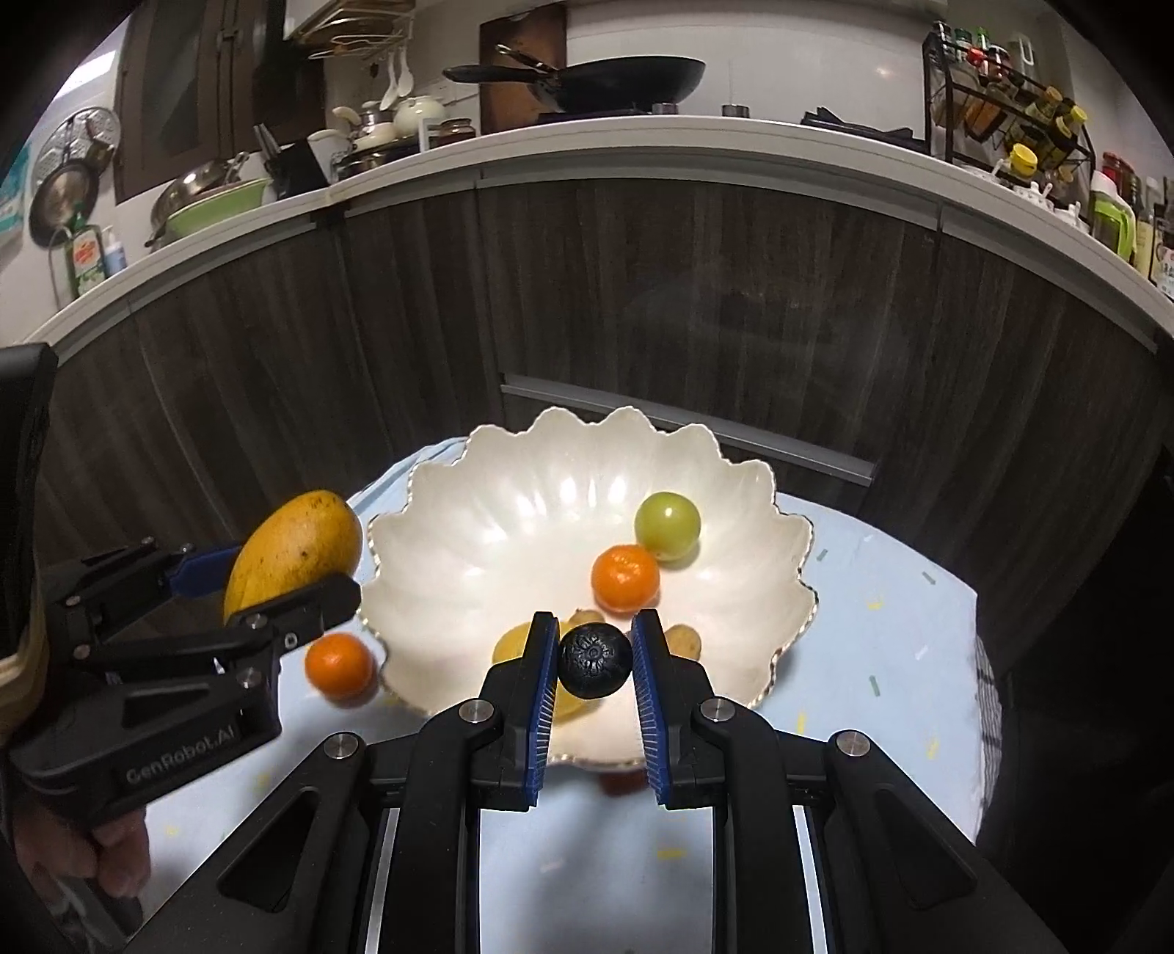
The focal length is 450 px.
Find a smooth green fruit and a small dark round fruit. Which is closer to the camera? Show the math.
Smooth green fruit: pixel (666, 518), depth ≈ 30.5 cm
Small dark round fruit: pixel (593, 654), depth ≈ 11.2 cm
Compare the depths: 11.2 < 30.5
Closer: small dark round fruit
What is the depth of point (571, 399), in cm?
66.8
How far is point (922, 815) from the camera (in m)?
0.044
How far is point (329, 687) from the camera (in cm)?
23.1
